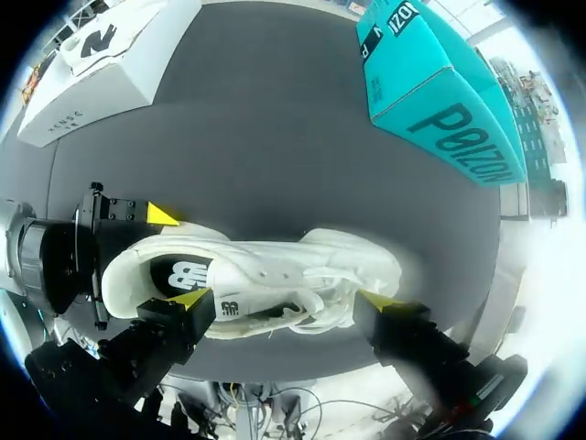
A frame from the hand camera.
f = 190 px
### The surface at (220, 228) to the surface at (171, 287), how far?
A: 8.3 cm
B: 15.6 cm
A

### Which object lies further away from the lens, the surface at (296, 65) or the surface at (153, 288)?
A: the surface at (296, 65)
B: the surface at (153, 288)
A

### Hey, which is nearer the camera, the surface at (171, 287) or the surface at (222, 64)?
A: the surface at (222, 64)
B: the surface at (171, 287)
B

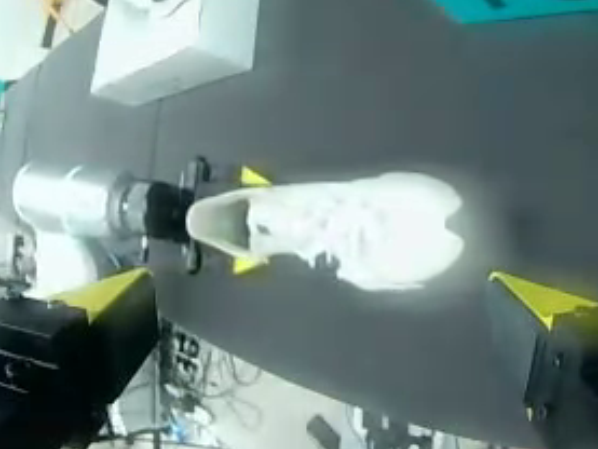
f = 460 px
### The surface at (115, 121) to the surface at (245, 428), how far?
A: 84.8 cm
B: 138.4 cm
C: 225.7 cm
B

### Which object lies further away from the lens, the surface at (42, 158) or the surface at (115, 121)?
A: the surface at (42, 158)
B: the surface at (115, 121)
A

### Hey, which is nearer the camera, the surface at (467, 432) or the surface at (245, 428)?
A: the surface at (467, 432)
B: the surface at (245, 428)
A

